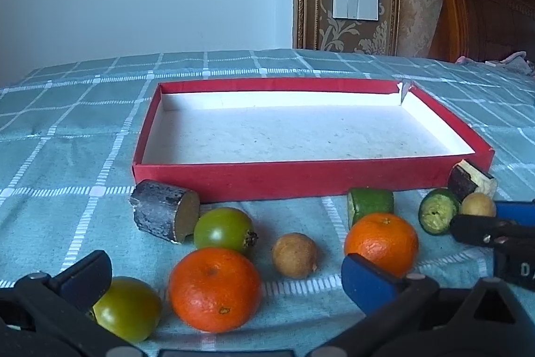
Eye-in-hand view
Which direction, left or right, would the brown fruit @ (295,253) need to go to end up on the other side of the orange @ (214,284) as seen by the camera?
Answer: left
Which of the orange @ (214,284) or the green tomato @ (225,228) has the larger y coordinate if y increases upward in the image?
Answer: the green tomato
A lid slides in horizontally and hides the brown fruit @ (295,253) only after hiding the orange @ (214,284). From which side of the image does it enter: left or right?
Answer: left
